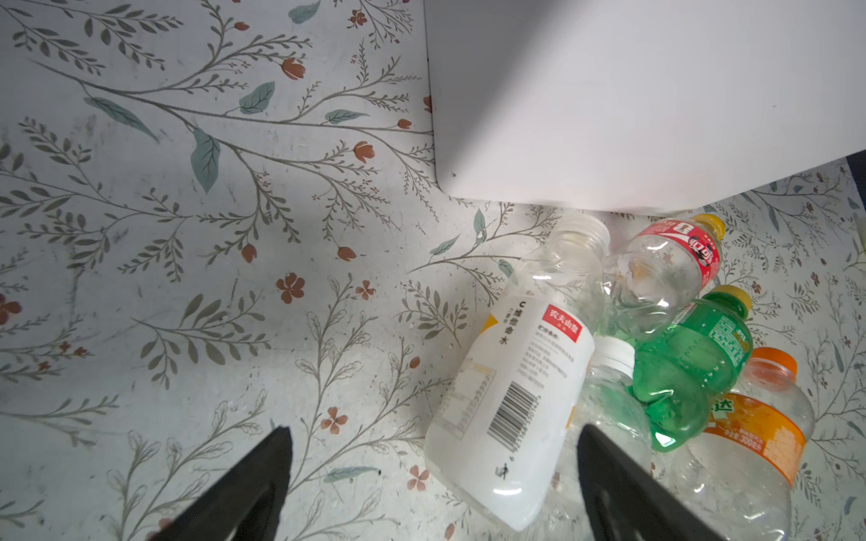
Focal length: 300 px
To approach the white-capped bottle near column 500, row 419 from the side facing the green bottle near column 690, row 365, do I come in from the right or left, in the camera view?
Right
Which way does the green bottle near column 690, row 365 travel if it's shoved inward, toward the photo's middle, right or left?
Left
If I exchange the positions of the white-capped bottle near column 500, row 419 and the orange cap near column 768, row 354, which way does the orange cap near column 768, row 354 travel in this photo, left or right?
Left
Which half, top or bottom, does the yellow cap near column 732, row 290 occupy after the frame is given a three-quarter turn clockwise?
Top
